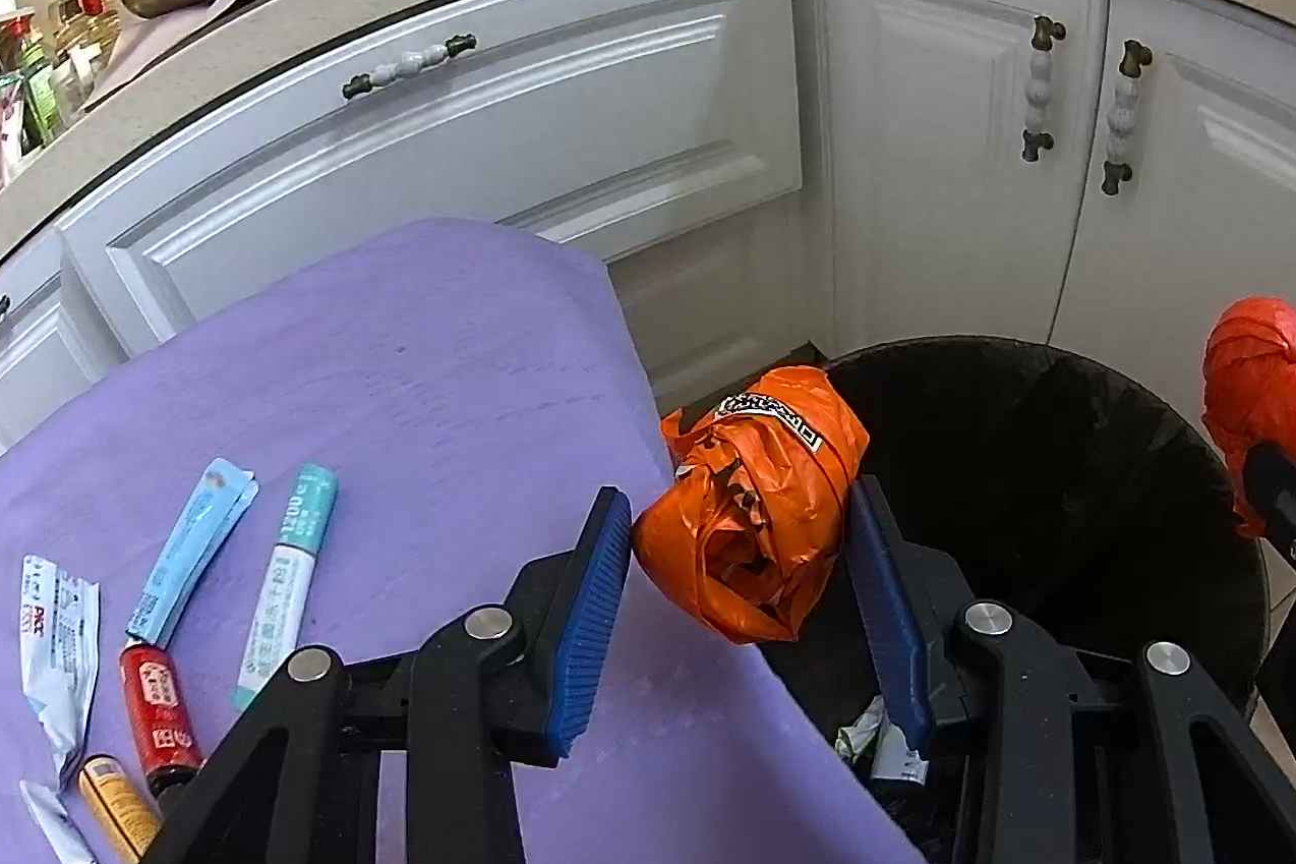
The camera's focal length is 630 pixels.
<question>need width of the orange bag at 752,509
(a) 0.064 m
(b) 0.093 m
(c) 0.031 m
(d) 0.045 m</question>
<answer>(c) 0.031 m</answer>
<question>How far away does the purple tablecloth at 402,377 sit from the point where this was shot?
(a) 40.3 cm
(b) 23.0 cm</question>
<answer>(b) 23.0 cm</answer>
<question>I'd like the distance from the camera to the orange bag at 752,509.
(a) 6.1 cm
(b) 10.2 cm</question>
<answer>(b) 10.2 cm</answer>
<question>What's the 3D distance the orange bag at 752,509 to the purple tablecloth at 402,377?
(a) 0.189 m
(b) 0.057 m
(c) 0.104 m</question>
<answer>(a) 0.189 m</answer>
